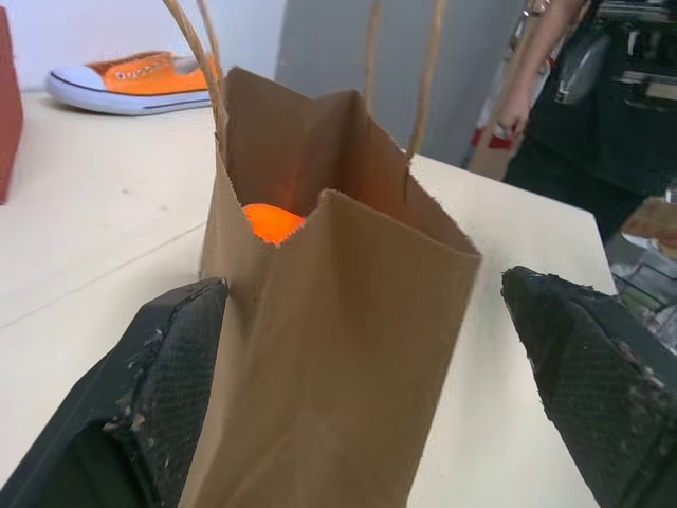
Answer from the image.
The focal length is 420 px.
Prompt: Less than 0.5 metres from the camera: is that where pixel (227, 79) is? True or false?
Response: True

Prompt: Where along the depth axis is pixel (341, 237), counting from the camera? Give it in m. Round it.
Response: 0.11 metres

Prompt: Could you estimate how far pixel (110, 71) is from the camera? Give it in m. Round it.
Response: 0.53 metres

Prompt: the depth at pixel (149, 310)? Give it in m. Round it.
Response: 0.07 metres

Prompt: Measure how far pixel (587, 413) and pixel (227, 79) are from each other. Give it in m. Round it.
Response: 0.23 metres

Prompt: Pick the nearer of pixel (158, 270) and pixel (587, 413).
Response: Pixel (587, 413)

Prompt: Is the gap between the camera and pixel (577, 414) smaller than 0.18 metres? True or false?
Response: True

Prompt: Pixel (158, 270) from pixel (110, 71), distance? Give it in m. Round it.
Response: 0.37 metres

